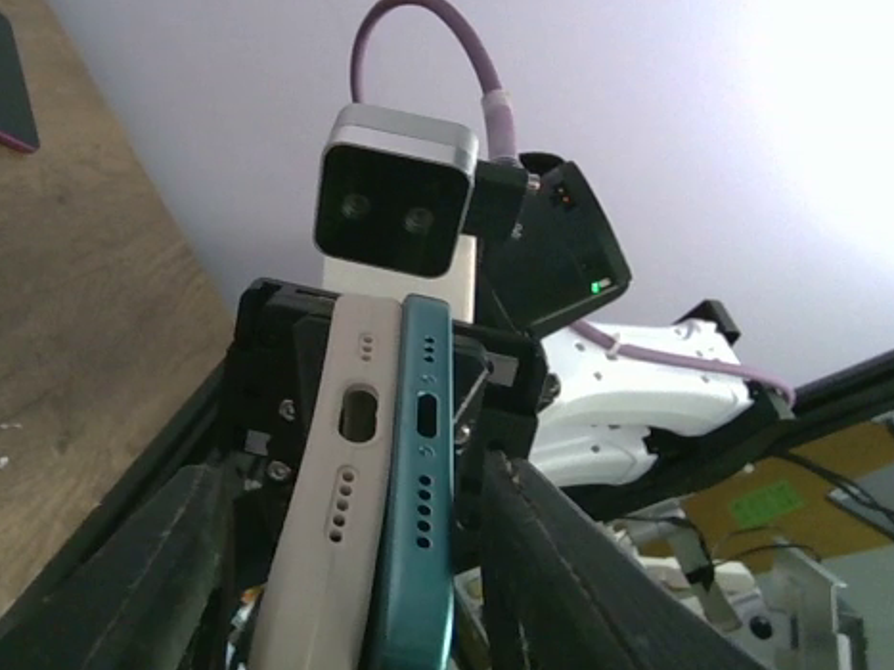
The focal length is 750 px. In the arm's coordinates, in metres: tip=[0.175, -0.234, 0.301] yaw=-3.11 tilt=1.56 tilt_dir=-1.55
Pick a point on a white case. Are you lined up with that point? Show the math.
White case: at (316, 598)
Spot straight below the gripper: (357, 505)
Gap right in the image ≈ 0.000 m
Gap up in the image ≈ -0.012 m
Image right, in the arm's axes = (cos(yaw), sin(yaw)) = (cos(-3.11), sin(-3.11)) = (-1.000, -0.032)
Image up, in the arm's axes = (-sin(yaw), cos(yaw)) = (0.032, -1.000)
Move = gap right * image right + gap up * image up = 0.000 * (-1.000, -0.032) + (-0.012) * (0.032, -1.000) = (0.000, 0.012) m
New position = tip + move = (0.175, -0.234) + (0.000, 0.012) = (0.175, -0.222) m
Length of the move = sqrt(0.000^2 + 0.012^2) = 0.012 m
Lined up (within 0.02 m)? 0.012 < 0.02, so yes
